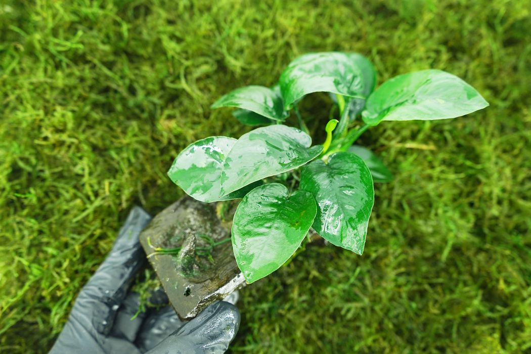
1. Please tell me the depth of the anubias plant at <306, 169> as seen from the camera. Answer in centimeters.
20.3 cm
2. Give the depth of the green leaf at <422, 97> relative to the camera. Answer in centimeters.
19.9 cm
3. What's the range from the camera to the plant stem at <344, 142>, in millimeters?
243 mm
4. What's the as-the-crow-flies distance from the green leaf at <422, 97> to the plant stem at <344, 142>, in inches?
2.5 in
